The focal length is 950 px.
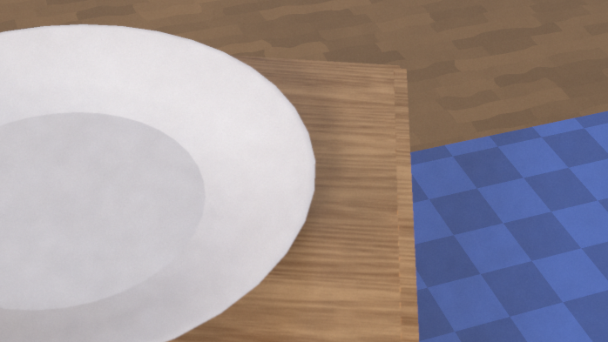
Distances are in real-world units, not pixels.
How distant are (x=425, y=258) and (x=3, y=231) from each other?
0.457m

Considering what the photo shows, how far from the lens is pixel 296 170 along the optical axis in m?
0.407

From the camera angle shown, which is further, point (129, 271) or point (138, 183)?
point (138, 183)

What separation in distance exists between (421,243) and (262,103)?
1.279 ft

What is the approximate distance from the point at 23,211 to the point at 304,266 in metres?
0.123

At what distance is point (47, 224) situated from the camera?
40.2 cm

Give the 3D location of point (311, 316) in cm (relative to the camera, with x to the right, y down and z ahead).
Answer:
(0.3, 5.7, 37.4)

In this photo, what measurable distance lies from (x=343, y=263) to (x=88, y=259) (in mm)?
105

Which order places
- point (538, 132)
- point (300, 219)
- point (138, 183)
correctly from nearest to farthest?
point (300, 219) < point (138, 183) < point (538, 132)

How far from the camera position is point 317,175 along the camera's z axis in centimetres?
44.0

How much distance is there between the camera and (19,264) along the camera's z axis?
0.384 metres

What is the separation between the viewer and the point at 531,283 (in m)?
0.774

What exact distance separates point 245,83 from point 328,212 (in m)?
0.081

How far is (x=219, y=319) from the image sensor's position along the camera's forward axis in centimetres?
37.1

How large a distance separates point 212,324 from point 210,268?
22mm

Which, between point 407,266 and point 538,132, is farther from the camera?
point 538,132

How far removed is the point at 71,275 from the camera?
0.381 m

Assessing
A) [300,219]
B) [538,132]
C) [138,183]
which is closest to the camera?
[300,219]

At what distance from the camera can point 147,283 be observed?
37.7 centimetres

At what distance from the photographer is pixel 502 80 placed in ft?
8.566

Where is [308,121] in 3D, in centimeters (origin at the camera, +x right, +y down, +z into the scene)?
(0.2, -2.5, 47.1)

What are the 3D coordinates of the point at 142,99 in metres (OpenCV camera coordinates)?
(-0.079, -0.035, 0.466)
